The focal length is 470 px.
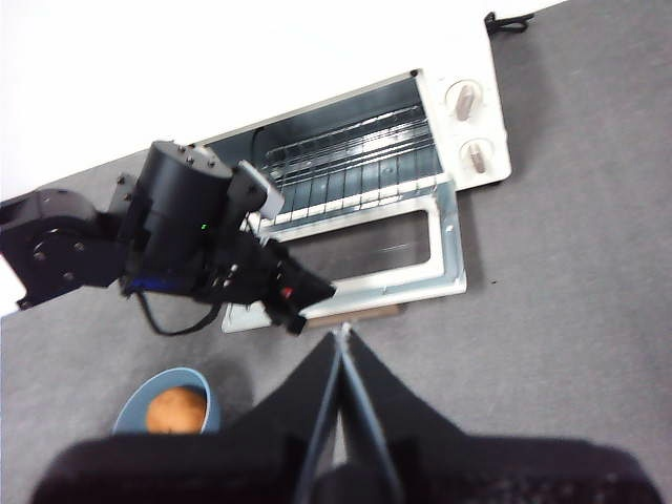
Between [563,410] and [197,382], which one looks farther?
[197,382]

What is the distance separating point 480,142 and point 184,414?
16.70 inches

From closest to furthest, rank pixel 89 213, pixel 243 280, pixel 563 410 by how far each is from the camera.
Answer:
1. pixel 89 213
2. pixel 243 280
3. pixel 563 410

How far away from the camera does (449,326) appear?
501 mm

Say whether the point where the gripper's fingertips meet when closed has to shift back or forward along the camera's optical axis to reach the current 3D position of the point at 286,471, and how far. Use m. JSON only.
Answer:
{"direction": "back", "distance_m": 0.077}

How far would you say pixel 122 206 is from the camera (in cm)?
32.2

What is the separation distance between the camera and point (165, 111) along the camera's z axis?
3.197 ft

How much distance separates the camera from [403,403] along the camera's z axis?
3.53 inches

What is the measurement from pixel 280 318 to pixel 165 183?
159 millimetres

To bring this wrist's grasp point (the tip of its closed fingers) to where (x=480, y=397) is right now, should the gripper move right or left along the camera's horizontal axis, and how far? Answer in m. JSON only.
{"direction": "right", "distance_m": 0.127}

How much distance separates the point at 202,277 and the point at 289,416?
296 millimetres

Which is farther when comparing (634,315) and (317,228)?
(317,228)

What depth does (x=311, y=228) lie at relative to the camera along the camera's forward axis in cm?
62.4

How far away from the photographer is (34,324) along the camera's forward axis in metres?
0.777

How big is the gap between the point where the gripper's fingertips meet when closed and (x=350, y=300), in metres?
0.386

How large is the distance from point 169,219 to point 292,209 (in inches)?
12.68

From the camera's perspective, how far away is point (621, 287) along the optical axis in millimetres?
458

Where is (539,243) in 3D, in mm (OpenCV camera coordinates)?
(214, -8, 523)

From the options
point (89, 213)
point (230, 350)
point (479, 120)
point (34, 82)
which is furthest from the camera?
point (34, 82)

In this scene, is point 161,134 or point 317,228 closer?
point 317,228

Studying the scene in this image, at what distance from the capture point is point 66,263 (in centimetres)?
30.5

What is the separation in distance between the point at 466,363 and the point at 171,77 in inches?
30.67

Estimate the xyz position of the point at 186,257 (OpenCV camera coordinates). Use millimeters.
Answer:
(-116, 5, 347)

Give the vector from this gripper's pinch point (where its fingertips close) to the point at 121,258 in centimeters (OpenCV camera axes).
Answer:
(-15.1, -2.0, 18.9)

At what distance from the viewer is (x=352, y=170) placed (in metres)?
0.653

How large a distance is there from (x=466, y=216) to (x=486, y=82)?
6.76 inches

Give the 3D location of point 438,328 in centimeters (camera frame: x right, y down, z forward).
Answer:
(10.0, 8.3, 50.5)
